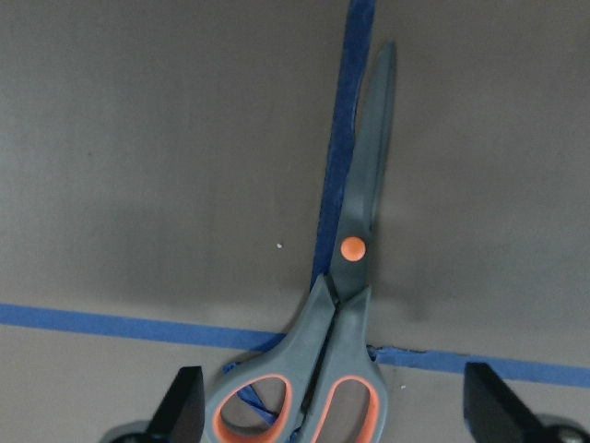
Q: How far left or right of the fingertips is the handle @ <347, 362>?
A: Estimate: 0.010 metres right.
Q: Project the fingertip-to-handle @ <347, 362> vector onto the approach axis: how long is it?
A: Roughly 0.029 metres ahead of the tips.
Q: gripper pushed 0.072 metres where it points... still short of the scissors? (yes/no)
A: no
